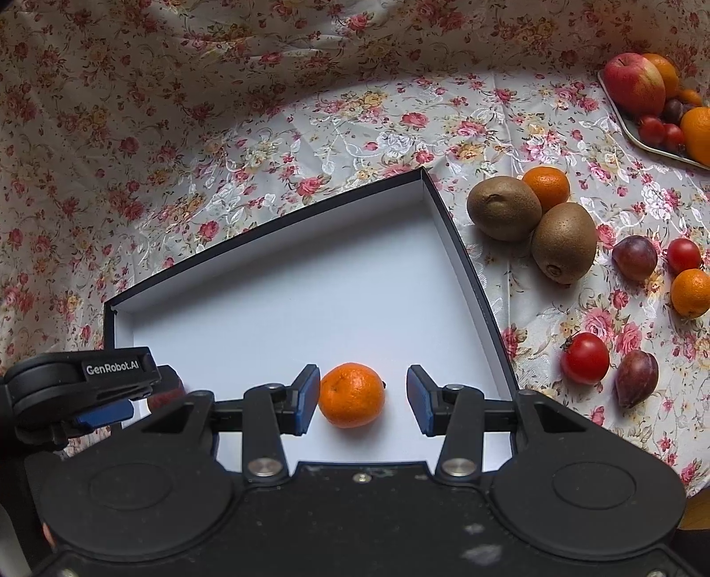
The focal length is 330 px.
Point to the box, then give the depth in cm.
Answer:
(462,258), 20.3 cm

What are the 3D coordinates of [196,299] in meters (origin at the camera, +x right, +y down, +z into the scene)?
(-0.150, 0.008, 0.269)

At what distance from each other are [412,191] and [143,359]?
0.206 m

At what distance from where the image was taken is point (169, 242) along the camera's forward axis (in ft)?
0.991

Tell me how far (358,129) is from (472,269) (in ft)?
0.635

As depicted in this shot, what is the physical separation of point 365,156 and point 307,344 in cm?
17.3

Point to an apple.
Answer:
(635,82)

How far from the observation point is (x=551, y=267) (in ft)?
0.634

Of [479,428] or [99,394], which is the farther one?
[99,394]

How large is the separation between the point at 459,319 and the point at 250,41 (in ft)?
1.177

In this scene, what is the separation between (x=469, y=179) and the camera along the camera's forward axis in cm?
25.5

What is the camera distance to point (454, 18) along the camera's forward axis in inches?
9.95

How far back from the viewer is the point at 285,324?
0.801 ft

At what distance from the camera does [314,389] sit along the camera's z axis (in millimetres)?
111

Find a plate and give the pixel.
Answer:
(657,149)

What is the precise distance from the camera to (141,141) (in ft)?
1.041

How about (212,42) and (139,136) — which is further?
(139,136)

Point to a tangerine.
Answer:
(351, 395)

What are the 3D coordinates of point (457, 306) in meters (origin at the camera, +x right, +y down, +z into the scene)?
(0.064, 0.010, 0.223)

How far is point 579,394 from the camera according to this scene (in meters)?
0.185

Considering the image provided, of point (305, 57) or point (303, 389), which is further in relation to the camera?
point (305, 57)
